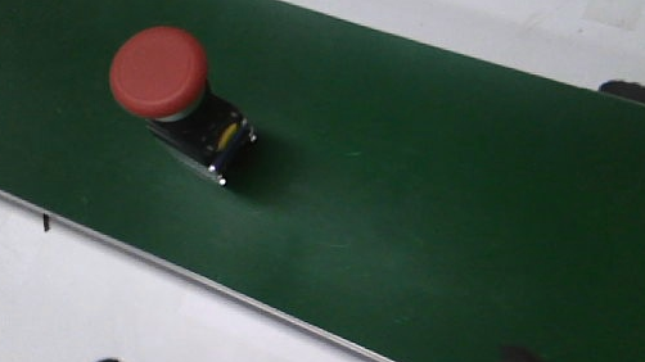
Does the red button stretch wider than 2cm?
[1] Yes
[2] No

[1]

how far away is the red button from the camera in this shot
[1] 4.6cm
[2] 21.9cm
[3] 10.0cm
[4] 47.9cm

[2]

